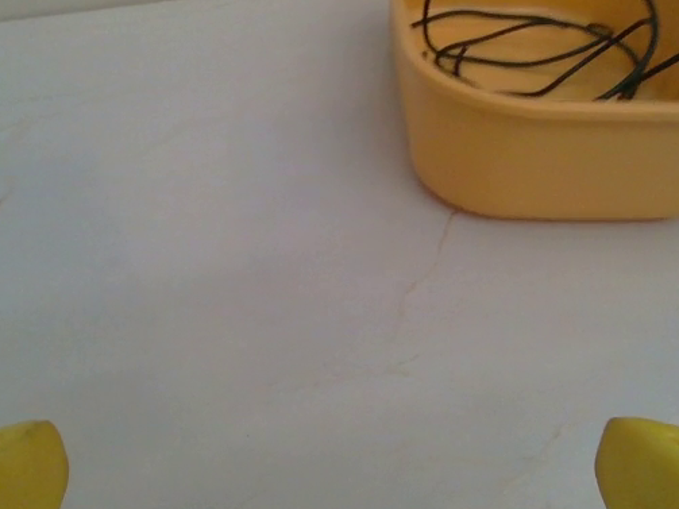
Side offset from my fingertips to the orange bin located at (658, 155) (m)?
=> 0.121 to the right
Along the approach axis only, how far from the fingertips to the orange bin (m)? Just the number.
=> 0.121
